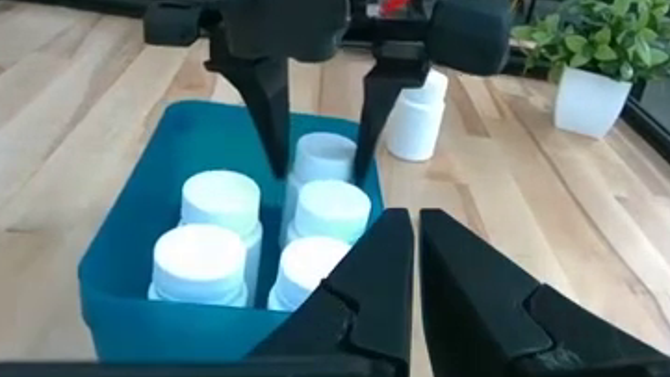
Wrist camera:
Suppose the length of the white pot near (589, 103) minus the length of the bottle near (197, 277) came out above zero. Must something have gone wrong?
No.
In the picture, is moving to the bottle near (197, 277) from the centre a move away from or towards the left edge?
Towards.
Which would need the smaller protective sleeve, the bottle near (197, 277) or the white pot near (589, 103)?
The bottle.
